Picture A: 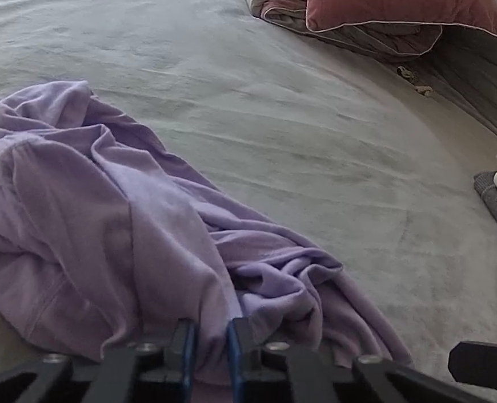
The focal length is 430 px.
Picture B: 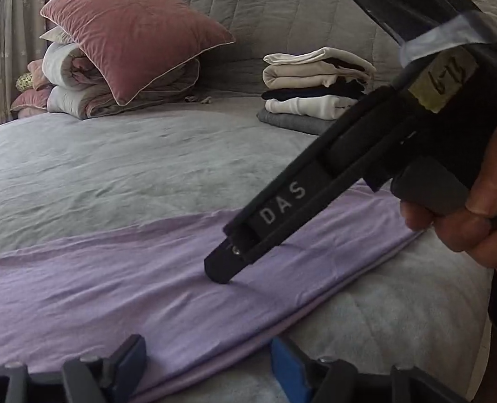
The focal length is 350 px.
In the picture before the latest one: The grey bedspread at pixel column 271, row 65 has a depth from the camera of 584 mm.
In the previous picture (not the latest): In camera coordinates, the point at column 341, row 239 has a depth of 309 mm.
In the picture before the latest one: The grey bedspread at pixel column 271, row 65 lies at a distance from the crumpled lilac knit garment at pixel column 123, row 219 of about 480 mm.
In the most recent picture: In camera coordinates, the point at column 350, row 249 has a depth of 238 mm.
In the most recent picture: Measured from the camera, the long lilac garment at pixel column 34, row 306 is 162 mm away.
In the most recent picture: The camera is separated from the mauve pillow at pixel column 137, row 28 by 912 mm.
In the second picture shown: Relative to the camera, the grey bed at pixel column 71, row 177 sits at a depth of 419 mm.
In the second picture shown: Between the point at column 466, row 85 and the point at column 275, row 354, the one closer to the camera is the point at column 466, row 85.
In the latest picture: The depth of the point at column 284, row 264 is 217 mm.
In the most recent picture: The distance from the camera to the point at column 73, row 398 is 66 mm.
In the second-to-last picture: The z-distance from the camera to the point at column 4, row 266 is 165 mm.
